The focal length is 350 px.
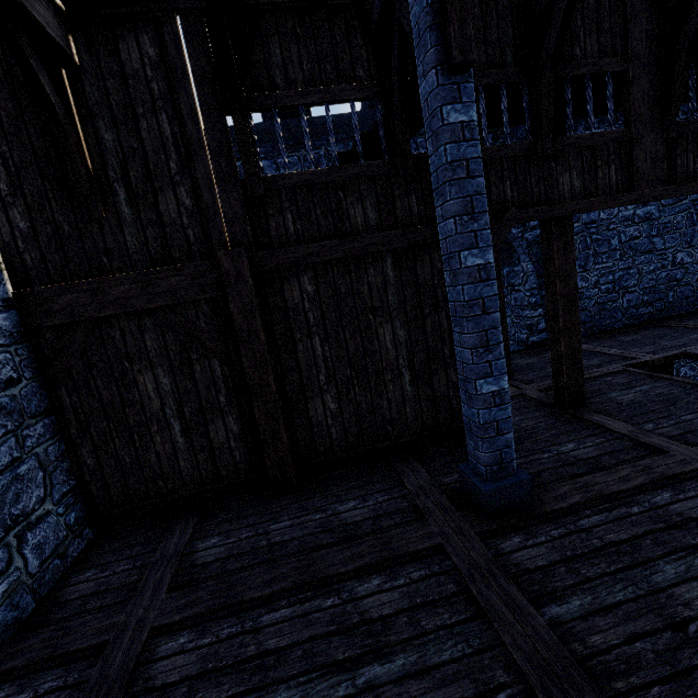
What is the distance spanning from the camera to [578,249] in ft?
32.3

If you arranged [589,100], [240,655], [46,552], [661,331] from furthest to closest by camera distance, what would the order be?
[661,331] → [589,100] → [46,552] → [240,655]

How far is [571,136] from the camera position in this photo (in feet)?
16.1

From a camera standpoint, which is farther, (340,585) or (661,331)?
(661,331)

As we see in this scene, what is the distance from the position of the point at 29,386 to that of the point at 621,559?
6.12 m

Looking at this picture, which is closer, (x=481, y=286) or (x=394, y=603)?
(x=394, y=603)

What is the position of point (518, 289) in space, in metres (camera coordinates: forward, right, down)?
(9.80, 4.73, -1.67)

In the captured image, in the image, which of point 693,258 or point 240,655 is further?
point 693,258

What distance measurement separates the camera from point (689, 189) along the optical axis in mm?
5285

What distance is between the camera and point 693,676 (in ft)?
6.66

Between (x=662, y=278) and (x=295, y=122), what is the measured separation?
37.6ft

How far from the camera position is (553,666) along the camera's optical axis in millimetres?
2175

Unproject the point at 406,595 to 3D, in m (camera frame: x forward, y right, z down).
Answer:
(2.89, 0.47, 2.03)

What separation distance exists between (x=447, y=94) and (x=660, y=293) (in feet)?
37.0

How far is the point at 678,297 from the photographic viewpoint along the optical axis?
34.7 ft

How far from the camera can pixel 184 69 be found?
4.01 m

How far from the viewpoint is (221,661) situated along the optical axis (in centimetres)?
262

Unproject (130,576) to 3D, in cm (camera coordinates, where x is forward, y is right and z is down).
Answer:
(370, -230, 240)

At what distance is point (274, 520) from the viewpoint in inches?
165

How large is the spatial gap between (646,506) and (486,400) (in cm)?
183

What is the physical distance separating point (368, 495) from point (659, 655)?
2767 mm

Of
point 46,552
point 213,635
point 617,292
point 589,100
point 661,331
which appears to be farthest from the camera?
point 617,292

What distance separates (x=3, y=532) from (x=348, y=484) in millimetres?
3549
